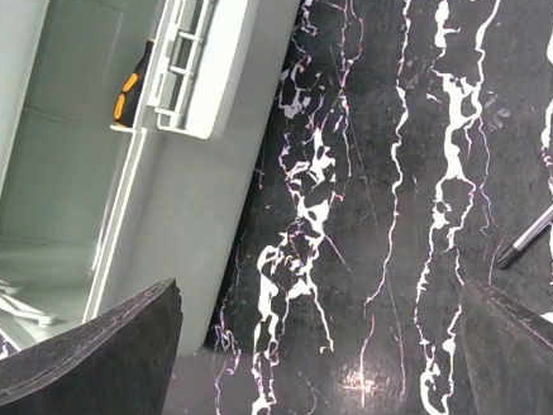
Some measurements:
more distant of the surface at (67,347) / the surface at (462,87):
the surface at (462,87)
the surface at (299,316) distance to camera:
362 millimetres
nearest pick (the surface at (285,144), the surface at (98,239)):
the surface at (285,144)
